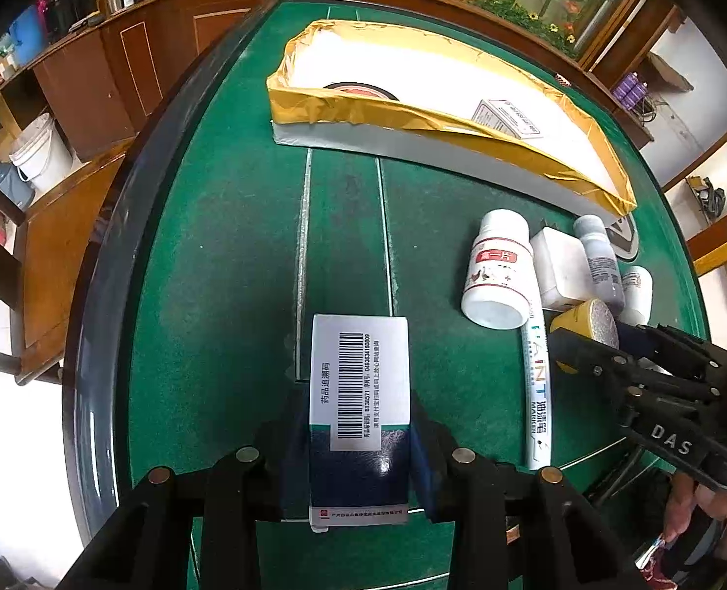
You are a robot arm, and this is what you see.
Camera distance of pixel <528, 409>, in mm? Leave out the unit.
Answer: 138
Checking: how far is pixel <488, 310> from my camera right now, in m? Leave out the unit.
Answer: 0.134
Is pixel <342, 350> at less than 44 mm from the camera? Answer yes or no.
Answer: no
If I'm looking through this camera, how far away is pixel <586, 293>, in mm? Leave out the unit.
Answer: 155
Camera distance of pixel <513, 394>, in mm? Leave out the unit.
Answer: 144
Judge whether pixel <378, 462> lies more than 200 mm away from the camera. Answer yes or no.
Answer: no
